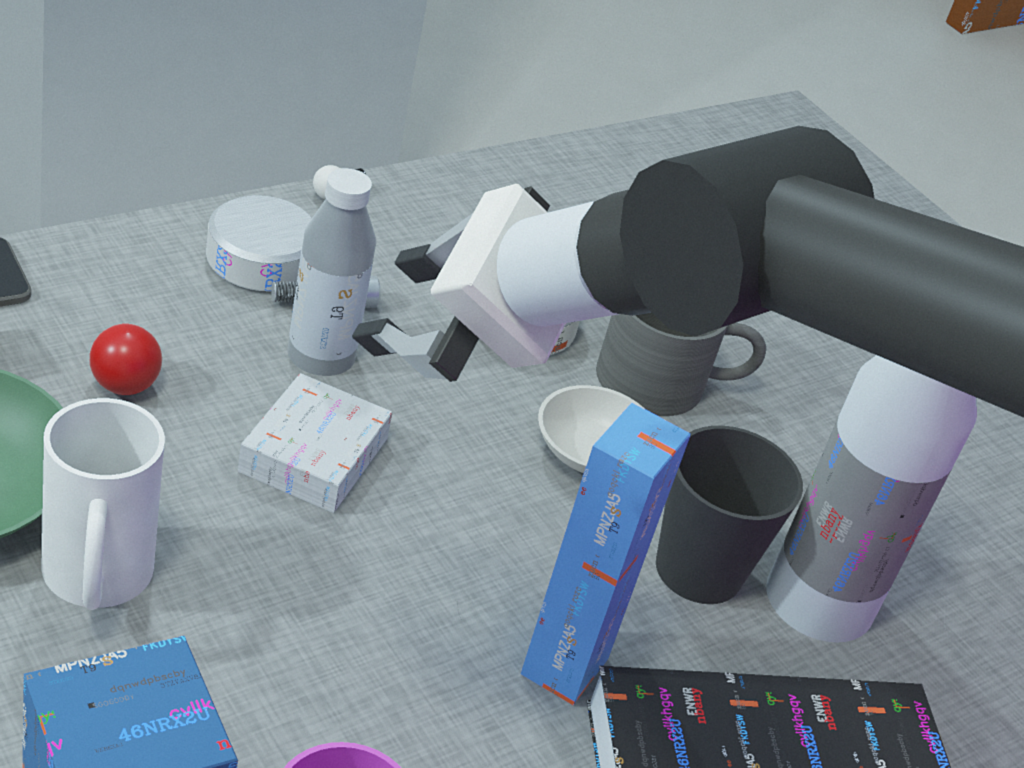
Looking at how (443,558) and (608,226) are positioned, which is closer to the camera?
(608,226)

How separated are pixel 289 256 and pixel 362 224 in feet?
0.43

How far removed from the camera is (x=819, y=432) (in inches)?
49.28

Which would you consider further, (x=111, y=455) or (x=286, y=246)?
(x=286, y=246)

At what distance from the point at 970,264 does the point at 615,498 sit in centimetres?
40.5

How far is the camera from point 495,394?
47.63 inches

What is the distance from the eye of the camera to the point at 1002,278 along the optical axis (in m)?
0.51

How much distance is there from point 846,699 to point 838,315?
506 millimetres

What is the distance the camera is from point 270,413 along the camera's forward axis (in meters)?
1.11

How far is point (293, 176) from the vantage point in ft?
8.15

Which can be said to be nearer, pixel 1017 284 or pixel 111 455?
pixel 1017 284

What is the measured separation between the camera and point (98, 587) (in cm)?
92.4

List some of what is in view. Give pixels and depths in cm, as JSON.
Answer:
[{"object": "mug", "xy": [100, 503], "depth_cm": 92.3}]

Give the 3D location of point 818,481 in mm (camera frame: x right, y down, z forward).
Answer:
(195, 62, 1038)

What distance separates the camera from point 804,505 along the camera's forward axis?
1.06 meters

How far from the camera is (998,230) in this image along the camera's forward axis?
10.524 ft

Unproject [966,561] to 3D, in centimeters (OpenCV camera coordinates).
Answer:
(32.6, 12.7, 117.4)

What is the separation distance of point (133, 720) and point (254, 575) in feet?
1.11
